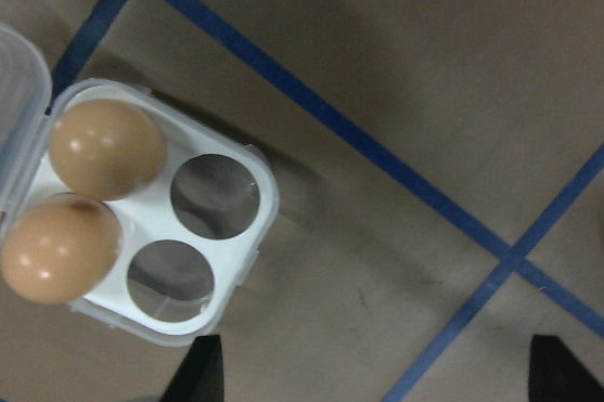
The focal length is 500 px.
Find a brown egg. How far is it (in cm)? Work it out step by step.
Position in the image: (104, 169)
Endpoints: (84, 103), (129, 193)
Apparent span = √((129 - 84)² + (193 - 103)²) = 101 px
Real span ≈ 3.8 cm
Depth = focal length · real span / apparent span = 500 · 3.8 / 101 = 18.8 cm
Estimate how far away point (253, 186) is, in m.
0.228
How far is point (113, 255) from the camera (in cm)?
20.7
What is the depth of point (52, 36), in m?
0.230
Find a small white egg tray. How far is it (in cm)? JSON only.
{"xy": [144, 212], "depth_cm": 22.0}
